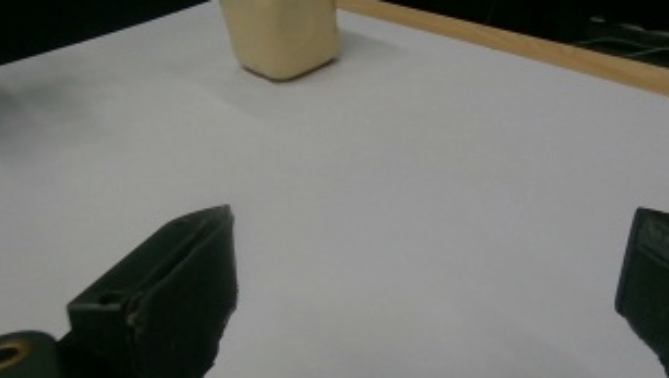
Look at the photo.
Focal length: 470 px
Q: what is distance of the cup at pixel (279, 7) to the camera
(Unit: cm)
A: 39.6 cm.
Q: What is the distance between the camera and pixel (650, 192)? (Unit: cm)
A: 26.3 cm.
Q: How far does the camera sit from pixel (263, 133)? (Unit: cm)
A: 37.1 cm.
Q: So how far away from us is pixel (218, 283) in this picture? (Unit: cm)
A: 8.5 cm.
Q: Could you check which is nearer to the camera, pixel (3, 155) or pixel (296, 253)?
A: Pixel (296, 253).
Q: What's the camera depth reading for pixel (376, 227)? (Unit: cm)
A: 27.1 cm.
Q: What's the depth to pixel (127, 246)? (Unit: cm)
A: 28.6 cm.
